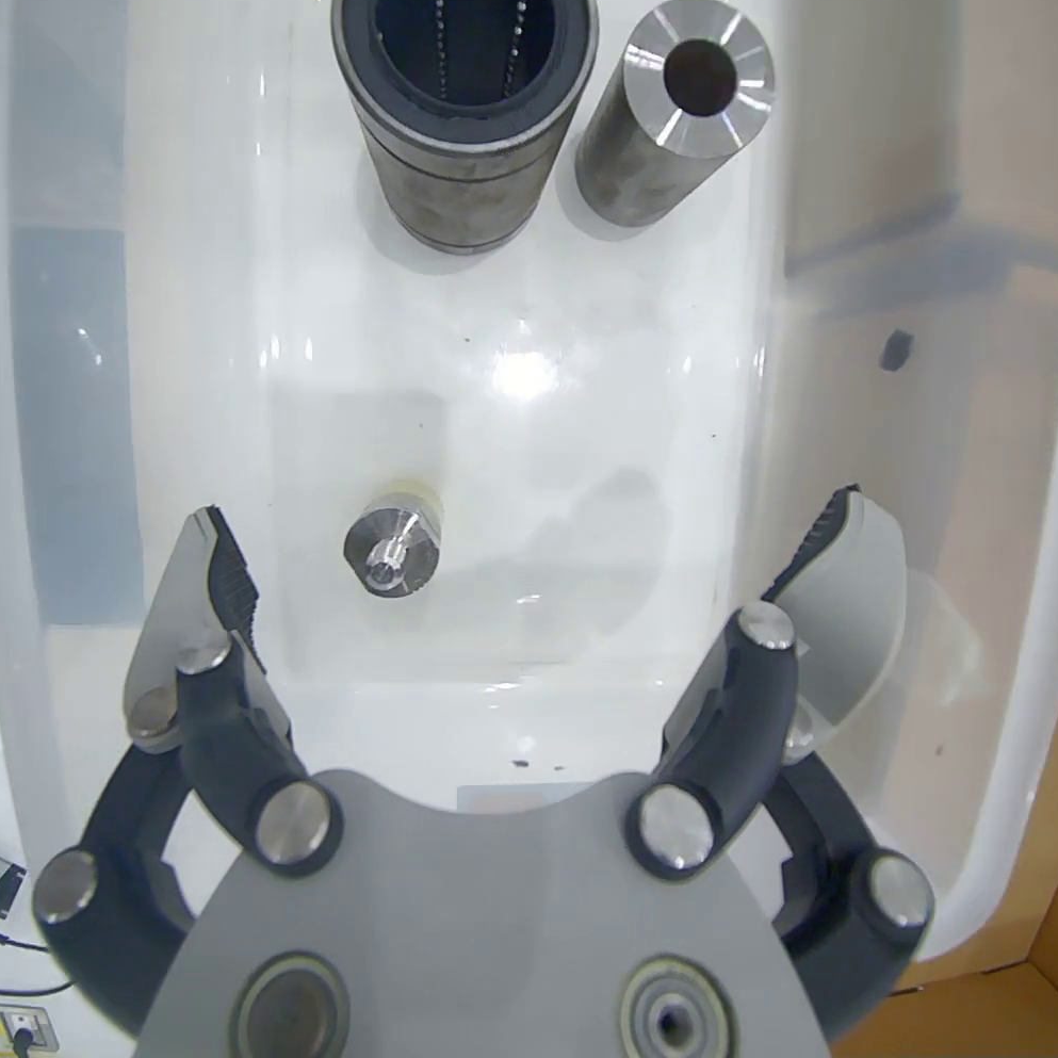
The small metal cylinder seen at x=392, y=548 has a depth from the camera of 12.9 centimeters.
